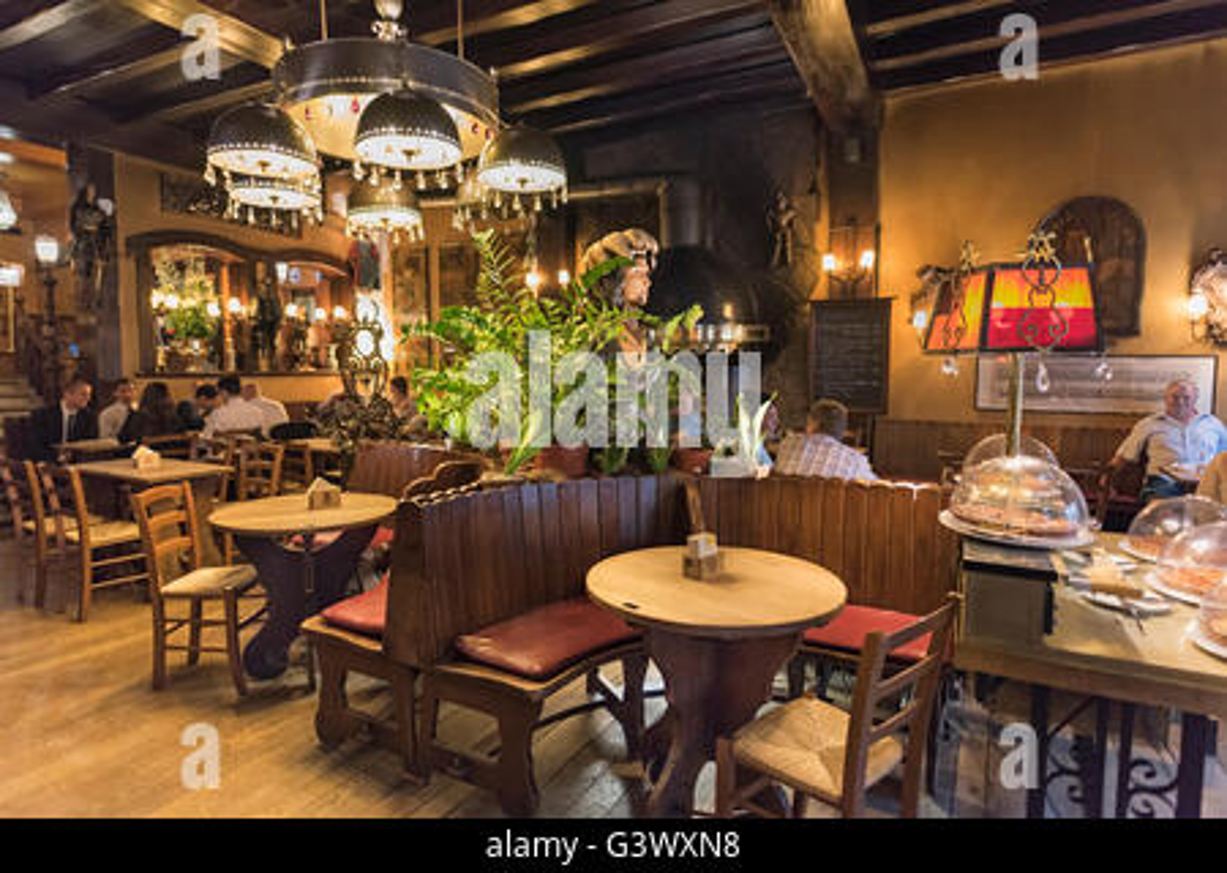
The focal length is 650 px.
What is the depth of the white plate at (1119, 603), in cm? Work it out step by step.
Edges: (1081, 599), (1171, 606)
True span ≈ 24.9 cm
Span in pixels = sqrt((1171 - 1081)^2 + (606 - 599)^2) = 90 px
Depth = focal length * true span / span in pixels = 650 * 24.9 / 90 = 179.8 cm
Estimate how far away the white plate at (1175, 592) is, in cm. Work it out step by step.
Edges: (1145, 578), (1201, 601)
True span ≈ 17.3 cm
Span in pixels = sqrt((1201 - 1145)^2 + (601 - 578)^2) = 61 px
Depth = focal length * true span / span in pixels = 650 * 17.3 / 61 = 184.3 cm
